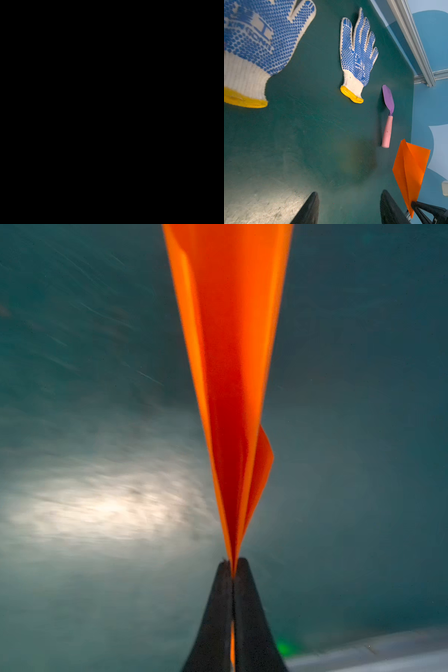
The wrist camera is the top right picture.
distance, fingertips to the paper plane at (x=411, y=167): 12.0 in
